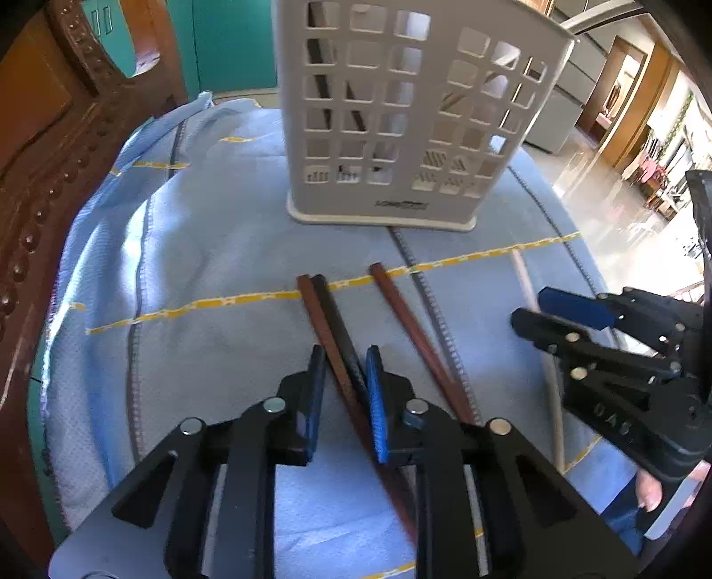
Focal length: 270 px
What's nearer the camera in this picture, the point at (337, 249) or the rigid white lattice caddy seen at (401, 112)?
Out of the point at (337, 249) and the rigid white lattice caddy seen at (401, 112), closest to the camera is the rigid white lattice caddy seen at (401, 112).
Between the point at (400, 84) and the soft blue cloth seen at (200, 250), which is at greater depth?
Seen from the camera, of the point at (400, 84) and the soft blue cloth seen at (200, 250) the further one is the soft blue cloth seen at (200, 250).
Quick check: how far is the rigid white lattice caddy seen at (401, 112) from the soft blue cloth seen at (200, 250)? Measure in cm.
The straight-line distance between the rigid white lattice caddy seen at (401, 112) and the soft blue cloth seen at (200, 250) is 13.1 cm.
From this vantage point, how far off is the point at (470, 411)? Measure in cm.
In this image, the depth of the point at (470, 411) is roughly 11.9 cm.
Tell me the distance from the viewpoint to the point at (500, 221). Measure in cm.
From where the picture was taken, the point at (500, 221) is about 19.1 cm away.
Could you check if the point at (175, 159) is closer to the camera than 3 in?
No.
